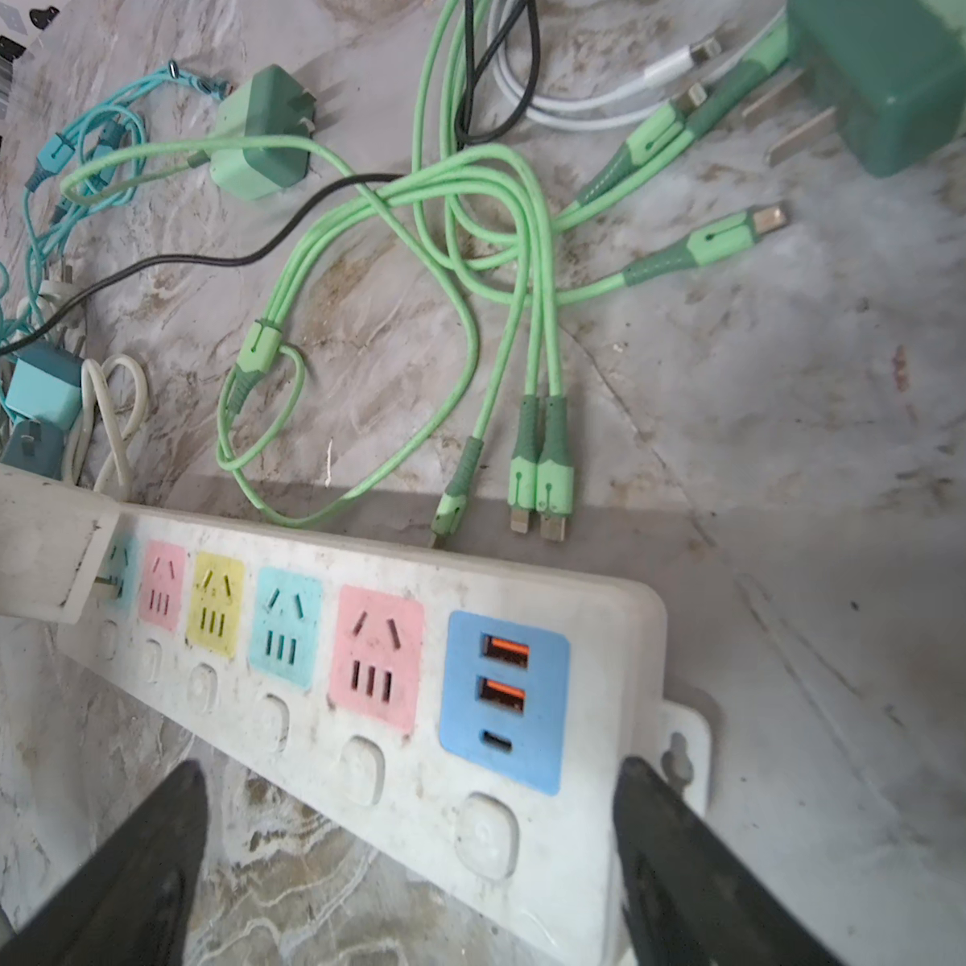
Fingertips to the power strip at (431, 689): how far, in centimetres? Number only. 4.6
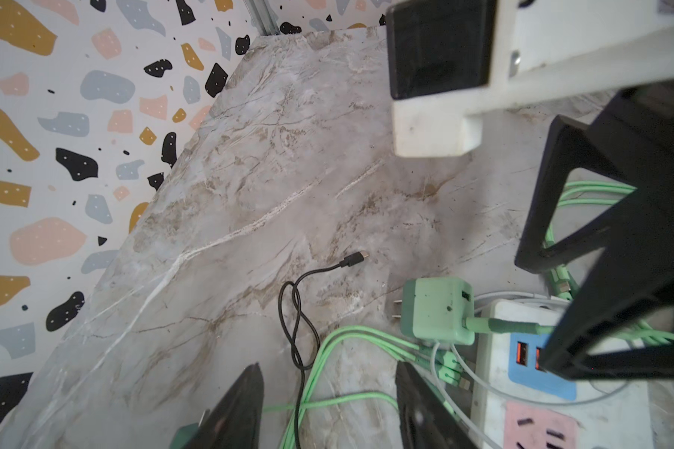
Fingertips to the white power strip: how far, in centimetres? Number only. 16.4
